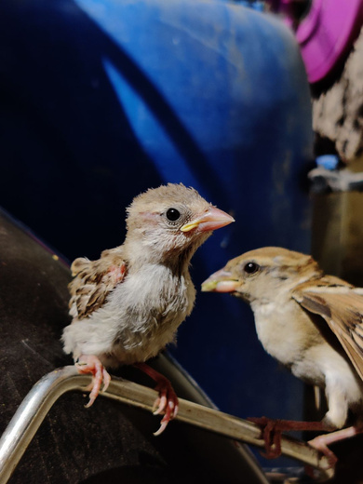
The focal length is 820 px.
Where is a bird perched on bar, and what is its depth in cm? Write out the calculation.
Pixel: (139, 289)
Opposite edges: (88, 405), (183, 185)
Size in the image = √((183 - 88)² + (405 - 185)²) = 240 px
Actual size ≈ 7.3 cm
Distance = focal length · actual size / size in the image = 820 · 7.3 / 240 = 24.9 cm
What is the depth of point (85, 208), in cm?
33.9
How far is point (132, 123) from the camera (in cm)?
33.3
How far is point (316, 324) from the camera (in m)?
0.284
